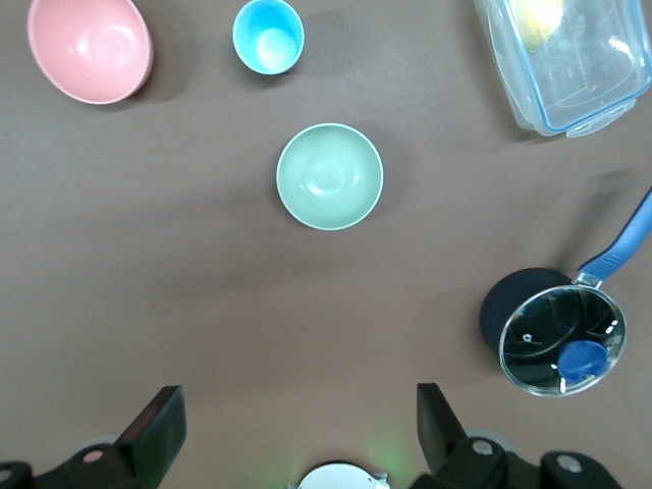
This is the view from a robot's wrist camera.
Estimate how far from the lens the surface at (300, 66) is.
~50.7 cm

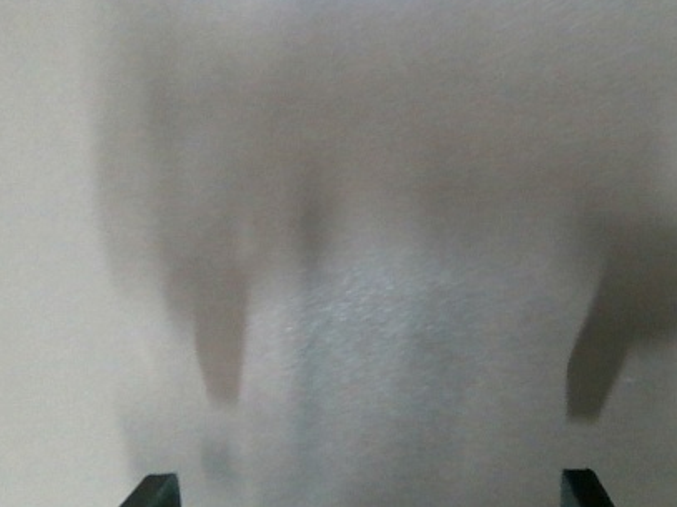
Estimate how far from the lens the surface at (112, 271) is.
~16.2 cm

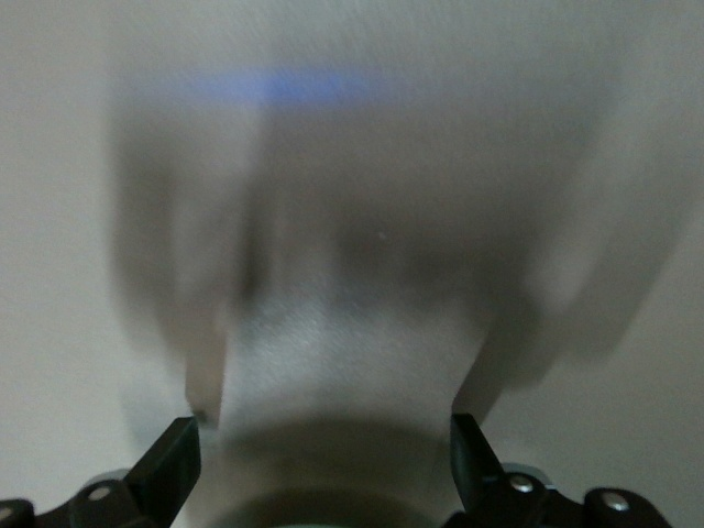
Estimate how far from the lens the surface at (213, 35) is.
~9.6 cm

